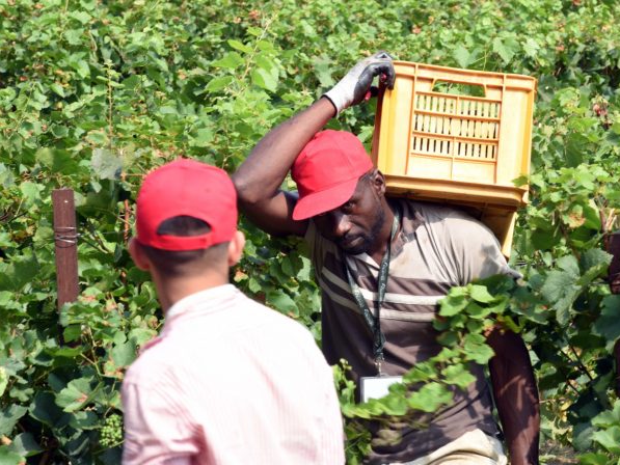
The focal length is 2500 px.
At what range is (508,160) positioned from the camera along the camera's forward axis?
6.86m

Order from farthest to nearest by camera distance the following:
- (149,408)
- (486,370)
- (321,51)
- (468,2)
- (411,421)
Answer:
(468,2) → (321,51) → (486,370) → (411,421) → (149,408)

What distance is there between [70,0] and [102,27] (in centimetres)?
89

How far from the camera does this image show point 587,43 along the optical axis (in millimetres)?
15922

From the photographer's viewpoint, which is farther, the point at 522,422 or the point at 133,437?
the point at 522,422

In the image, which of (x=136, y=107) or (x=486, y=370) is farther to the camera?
(x=136, y=107)

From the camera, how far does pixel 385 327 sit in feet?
22.3

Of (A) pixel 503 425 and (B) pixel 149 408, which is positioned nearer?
(B) pixel 149 408

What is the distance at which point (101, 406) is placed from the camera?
7287mm

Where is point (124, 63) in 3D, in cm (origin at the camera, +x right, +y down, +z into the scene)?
(-106, -96, 1422)

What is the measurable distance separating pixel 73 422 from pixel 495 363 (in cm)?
131

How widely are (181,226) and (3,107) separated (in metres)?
6.74

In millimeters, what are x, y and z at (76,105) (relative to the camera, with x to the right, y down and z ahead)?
(-1006, -548, 10773)

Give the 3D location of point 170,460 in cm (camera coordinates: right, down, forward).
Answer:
(-23, 37, 407)

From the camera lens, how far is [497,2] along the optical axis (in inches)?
741

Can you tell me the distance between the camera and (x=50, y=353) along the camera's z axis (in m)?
7.38

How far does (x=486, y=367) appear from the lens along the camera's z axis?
7704 mm

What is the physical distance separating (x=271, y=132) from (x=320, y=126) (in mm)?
138

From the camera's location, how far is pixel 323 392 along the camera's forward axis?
432 cm

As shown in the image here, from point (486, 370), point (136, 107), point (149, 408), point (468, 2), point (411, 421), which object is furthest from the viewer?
point (468, 2)

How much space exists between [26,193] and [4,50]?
15.6 feet

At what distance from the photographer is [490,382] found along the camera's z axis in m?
7.47

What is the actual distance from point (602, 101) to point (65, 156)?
4.16 meters
